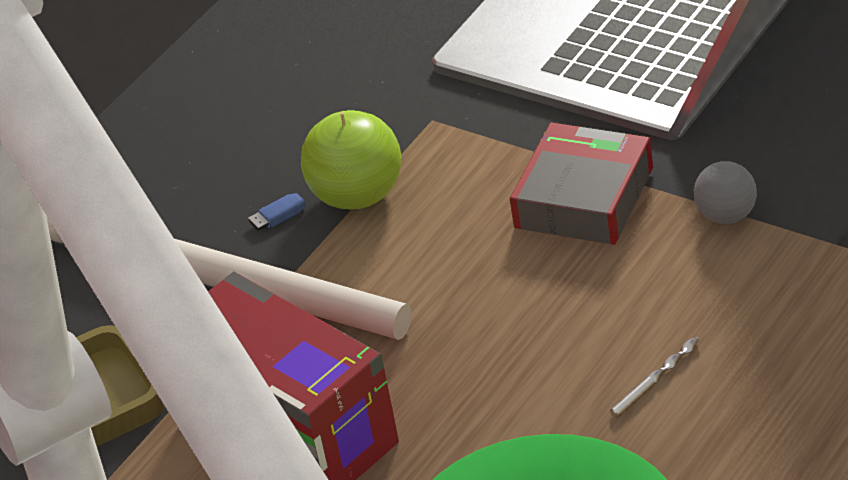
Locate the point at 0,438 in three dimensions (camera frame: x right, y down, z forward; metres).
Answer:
(-0.243, 0.114, 1.599)

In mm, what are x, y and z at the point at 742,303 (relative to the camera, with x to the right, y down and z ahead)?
(212, 42, 1850)

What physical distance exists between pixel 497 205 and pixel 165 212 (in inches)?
9.55

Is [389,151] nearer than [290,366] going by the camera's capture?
No

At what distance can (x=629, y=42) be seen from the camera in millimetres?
2056

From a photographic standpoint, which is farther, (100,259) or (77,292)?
(77,292)

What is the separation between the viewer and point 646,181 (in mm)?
1952

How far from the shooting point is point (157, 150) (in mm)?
2057

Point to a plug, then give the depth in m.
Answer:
[277, 212], 1.972 m

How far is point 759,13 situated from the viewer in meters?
1.963

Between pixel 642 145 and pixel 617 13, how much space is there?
0.588ft

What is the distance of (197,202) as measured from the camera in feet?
6.584

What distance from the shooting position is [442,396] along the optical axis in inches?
71.77

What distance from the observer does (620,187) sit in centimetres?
190.8

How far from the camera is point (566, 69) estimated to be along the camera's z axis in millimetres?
2044

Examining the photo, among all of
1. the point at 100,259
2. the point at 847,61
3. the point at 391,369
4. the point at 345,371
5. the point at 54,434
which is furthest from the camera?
the point at 847,61

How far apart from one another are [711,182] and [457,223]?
185mm

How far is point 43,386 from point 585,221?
485mm
